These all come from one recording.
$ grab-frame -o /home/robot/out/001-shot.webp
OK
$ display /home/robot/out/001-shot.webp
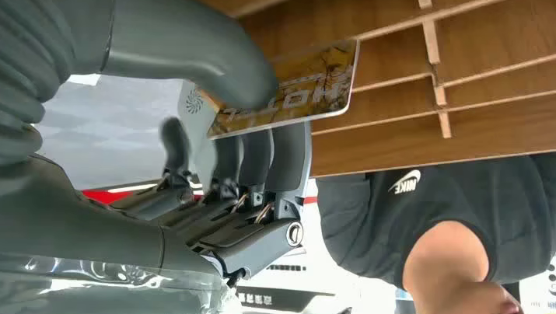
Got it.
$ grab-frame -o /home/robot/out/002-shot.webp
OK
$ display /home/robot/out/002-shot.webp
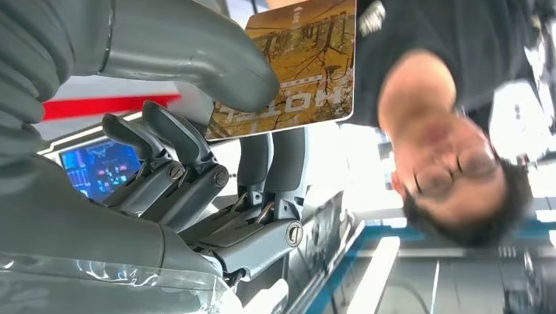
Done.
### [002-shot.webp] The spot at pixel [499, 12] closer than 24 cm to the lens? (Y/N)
N.

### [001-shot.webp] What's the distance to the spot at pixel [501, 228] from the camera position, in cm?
56.8

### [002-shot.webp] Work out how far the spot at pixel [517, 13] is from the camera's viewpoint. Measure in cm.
58.0

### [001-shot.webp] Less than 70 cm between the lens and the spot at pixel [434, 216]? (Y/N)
Y.

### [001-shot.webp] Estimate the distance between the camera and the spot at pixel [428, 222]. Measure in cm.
56.1

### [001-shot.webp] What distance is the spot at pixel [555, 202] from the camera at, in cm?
59.0

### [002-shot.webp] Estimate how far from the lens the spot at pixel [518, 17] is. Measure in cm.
58.1

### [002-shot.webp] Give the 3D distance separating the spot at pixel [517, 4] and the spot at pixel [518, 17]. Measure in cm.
2.1

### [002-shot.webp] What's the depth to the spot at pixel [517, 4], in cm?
57.8

